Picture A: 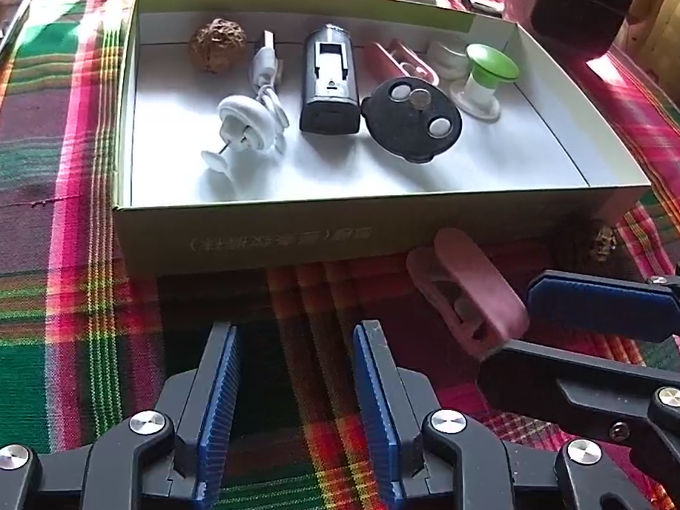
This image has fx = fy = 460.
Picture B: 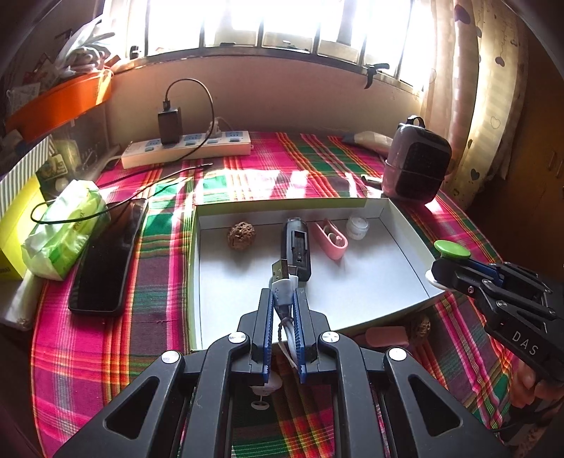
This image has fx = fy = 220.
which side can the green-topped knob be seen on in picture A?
right
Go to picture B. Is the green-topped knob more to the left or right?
right
